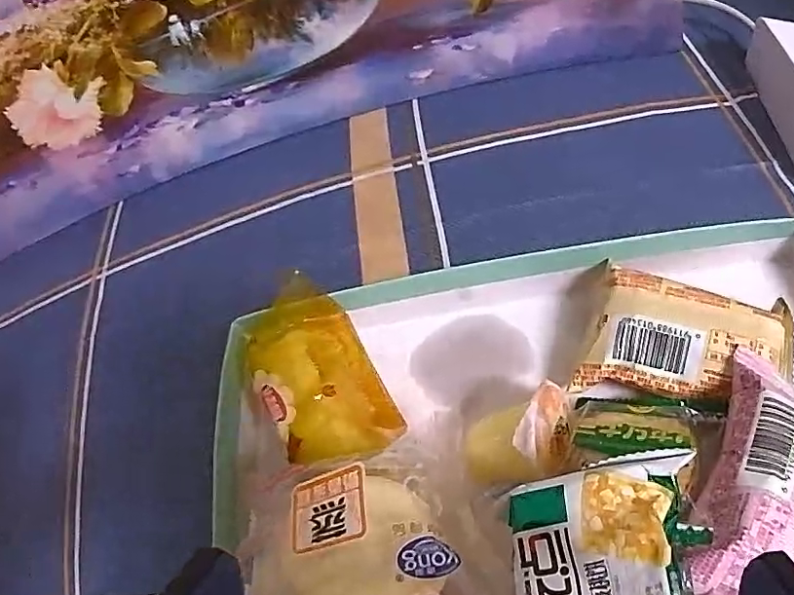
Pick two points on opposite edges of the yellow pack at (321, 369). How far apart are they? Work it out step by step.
Real size ≈ 4.9 cm
Edges: (262, 402), (364, 347)
Apparent size = √((364 − 262)² + (402 − 347)²) = 116 px
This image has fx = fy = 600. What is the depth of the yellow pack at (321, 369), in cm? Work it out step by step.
Distance from the camera = focal length × real size / apparent size = 600 × 4.9 / 116 = 25.3 cm
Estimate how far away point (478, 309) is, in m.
0.291
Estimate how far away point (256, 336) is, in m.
0.258
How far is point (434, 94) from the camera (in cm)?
37.6
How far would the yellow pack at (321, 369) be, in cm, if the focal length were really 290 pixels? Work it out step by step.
Distance from the camera = focal length × real size / apparent size = 290 × 4.9 / 116 = 12.2 cm
